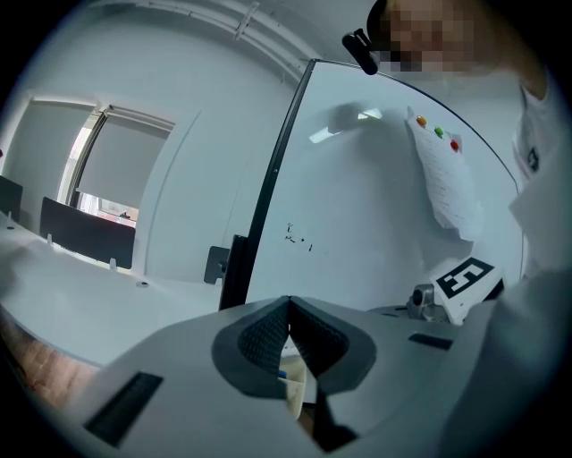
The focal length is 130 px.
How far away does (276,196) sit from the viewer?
0.668 ft

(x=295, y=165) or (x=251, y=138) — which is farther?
(x=251, y=138)

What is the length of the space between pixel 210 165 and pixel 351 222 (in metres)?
0.912

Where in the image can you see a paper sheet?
[445,173]

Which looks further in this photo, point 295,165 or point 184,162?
point 184,162

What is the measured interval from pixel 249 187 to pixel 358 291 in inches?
35.35

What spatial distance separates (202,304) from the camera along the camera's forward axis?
52.2cm

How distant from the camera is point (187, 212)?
70.3 cm

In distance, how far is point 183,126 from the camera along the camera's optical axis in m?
0.615

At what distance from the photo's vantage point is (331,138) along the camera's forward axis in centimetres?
20.6

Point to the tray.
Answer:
[295, 394]

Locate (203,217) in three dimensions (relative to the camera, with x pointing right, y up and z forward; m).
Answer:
(-0.522, 0.071, 0.757)

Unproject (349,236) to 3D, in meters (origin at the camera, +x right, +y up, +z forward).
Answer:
(0.090, -0.011, 0.187)

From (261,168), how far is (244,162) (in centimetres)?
13.2

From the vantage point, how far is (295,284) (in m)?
0.189

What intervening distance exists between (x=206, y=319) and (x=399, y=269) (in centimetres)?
24.9

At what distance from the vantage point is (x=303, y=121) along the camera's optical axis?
21.6 cm

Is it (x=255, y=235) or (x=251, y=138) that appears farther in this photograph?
(x=251, y=138)

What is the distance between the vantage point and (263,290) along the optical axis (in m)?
0.193
